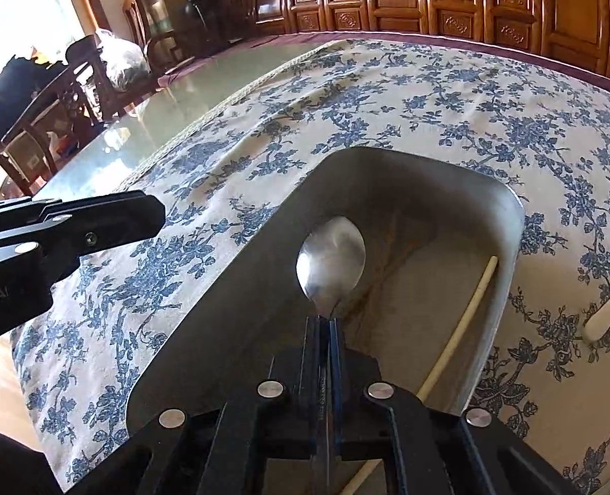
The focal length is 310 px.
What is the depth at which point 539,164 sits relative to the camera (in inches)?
8.56

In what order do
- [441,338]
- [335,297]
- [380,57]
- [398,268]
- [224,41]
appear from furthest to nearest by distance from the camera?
[224,41]
[380,57]
[398,268]
[441,338]
[335,297]

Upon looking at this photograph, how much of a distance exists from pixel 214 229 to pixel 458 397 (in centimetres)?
21.4

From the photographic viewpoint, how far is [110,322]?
215 millimetres

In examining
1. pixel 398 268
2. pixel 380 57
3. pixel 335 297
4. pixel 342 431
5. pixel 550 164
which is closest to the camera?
pixel 342 431

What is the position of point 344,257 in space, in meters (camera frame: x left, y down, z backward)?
(-0.016, 0.004, -0.130)

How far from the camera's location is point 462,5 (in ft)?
2.591

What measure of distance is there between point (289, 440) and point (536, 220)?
0.223 meters

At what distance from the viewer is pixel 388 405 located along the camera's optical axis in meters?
0.071

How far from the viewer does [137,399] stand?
11.6 centimetres

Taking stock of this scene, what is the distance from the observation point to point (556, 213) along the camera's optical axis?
18.4 centimetres

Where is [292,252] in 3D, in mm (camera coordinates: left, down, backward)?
(8, 3, -188)

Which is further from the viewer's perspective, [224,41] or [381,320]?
[224,41]

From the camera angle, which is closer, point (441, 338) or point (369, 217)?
point (441, 338)

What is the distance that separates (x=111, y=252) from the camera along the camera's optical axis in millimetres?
277

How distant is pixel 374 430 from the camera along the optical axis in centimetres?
6.7

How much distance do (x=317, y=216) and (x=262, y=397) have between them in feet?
0.456

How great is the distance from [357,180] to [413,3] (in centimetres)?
121.3

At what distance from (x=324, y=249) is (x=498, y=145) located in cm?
22.3

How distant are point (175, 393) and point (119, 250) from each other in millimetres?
196

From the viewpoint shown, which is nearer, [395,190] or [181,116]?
[395,190]

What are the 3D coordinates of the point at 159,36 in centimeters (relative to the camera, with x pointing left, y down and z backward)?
(79.1, -111.2, -125.3)

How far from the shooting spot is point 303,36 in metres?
1.178
